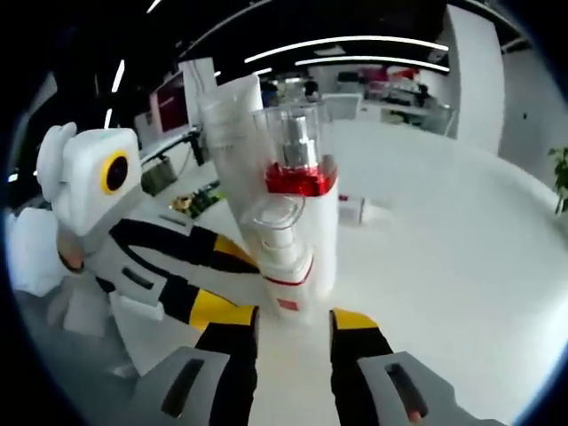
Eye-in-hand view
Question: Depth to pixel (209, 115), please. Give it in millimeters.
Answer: 107mm.

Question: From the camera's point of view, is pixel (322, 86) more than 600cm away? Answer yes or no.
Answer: No.

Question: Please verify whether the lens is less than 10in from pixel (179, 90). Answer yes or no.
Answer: No.

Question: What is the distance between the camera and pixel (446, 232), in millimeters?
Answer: 208mm.

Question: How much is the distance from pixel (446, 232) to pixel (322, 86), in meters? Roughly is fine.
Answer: 4.24m.

